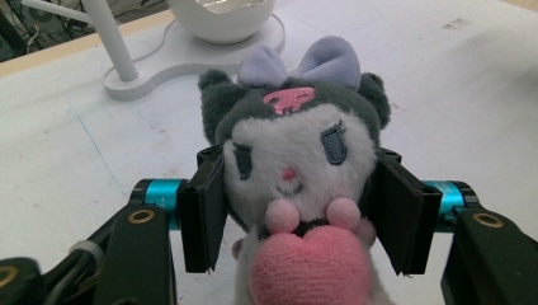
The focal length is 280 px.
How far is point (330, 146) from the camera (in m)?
0.082
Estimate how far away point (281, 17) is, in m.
0.435
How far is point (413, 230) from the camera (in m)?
0.072
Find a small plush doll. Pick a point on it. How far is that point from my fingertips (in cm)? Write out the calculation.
Where the fingertips would meet: pixel (292, 170), depth ≈ 11.4 cm
Small plush doll: pixel (296, 122), depth ≈ 8.4 cm
Ahead = object depth − fingertip depth = 8.4 − 11.4 = -3.0 cm
Right of the fingertips ≈ -0.1 cm
Down from the fingertips ≈ -1.7 cm
Total distance = √(ahead² + right² + down²) = √((-3.0)² + (-0.1)² + (-1.7)²) = 3.4 cm
